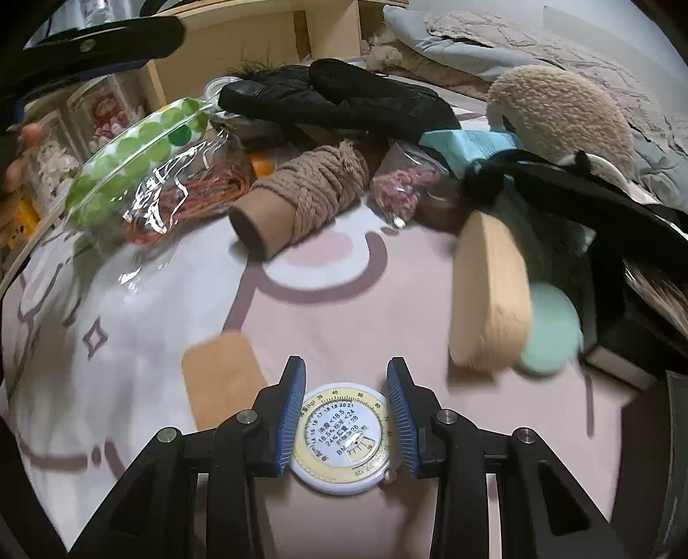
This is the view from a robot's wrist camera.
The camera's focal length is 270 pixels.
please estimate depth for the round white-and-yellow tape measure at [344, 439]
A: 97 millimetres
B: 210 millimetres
A
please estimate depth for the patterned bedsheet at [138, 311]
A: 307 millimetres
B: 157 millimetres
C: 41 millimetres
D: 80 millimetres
B
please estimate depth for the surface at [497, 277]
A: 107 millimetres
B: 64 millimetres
A
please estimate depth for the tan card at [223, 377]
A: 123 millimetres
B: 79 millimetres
A
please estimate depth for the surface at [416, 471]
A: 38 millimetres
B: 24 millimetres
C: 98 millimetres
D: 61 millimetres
D
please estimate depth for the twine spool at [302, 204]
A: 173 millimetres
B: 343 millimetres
A
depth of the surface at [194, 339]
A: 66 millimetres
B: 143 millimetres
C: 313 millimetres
B
